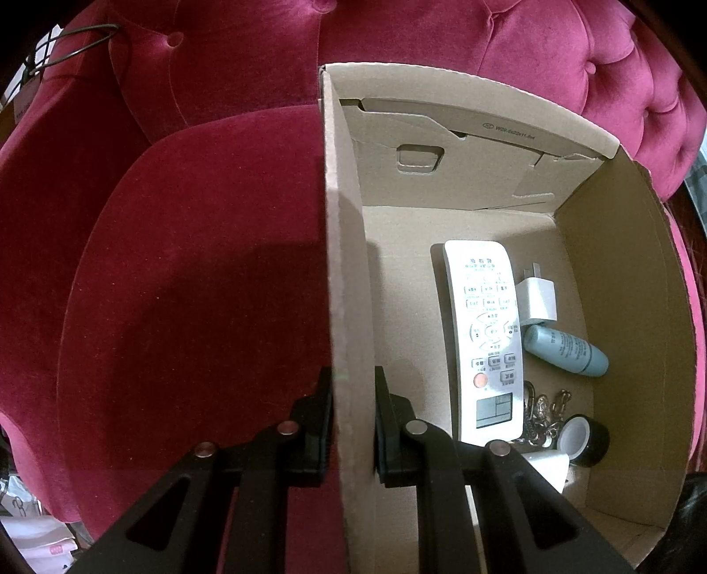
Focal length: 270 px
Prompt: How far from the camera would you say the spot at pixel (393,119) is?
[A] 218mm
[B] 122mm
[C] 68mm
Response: B

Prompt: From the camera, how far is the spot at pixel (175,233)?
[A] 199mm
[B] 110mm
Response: A

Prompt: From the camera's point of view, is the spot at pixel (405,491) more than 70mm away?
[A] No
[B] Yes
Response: B

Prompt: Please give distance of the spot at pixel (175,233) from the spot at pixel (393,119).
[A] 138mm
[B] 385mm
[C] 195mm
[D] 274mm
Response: C

